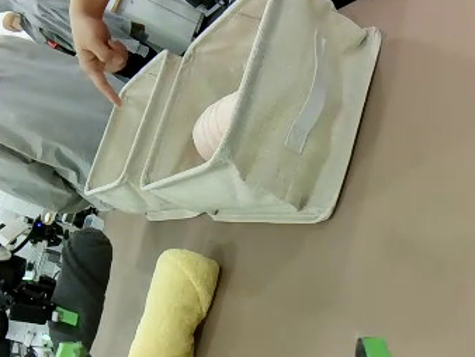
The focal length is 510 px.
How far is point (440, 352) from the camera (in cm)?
32.0
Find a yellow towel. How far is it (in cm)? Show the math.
Location: (184, 278)
Endpoints: (137, 327), (193, 344)
Span in pixels = √((193 - 137)² + (344 - 327)²) = 59 px
Actual span ≈ 7.1 cm
Depth = focal length × actual span / span in pixels = 510 × 7.1 / 59 = 61.4 cm
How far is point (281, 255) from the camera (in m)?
0.53
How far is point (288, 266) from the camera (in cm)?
51.5
